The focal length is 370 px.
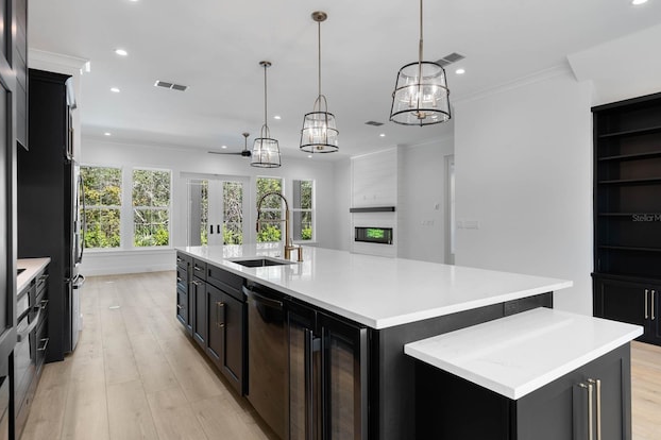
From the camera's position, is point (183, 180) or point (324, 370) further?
point (183, 180)

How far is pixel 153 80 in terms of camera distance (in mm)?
4311

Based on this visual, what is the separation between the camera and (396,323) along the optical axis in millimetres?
1278

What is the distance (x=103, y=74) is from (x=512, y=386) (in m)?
4.87

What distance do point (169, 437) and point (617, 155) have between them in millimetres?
4648

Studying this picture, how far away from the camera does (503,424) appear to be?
1069 millimetres

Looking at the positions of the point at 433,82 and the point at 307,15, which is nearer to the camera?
the point at 433,82

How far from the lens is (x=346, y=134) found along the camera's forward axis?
23.8 feet

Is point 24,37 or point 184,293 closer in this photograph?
point 24,37

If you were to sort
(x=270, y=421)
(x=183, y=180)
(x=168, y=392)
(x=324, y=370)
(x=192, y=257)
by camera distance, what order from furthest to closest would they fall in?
(x=183, y=180) → (x=192, y=257) → (x=168, y=392) → (x=270, y=421) → (x=324, y=370)

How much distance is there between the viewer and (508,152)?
4413 millimetres

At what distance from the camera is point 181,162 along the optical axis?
27.4ft

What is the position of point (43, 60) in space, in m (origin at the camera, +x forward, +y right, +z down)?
(3.54, -2.79, -1.55)

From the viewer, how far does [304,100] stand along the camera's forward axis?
5.10m

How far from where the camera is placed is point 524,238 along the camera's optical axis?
14.0 ft

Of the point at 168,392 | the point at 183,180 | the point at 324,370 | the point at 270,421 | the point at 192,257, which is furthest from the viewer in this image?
the point at 183,180

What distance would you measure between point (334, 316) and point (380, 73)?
346 centimetres

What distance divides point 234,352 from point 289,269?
676 mm

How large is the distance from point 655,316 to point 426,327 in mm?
3393

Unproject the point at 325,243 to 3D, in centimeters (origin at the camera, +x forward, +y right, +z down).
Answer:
(1064, -14, 69)

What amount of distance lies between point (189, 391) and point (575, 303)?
12.8 feet

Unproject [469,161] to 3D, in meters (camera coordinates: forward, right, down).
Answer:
(4.88, 1.85, -0.79)

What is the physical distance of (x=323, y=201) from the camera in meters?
10.5
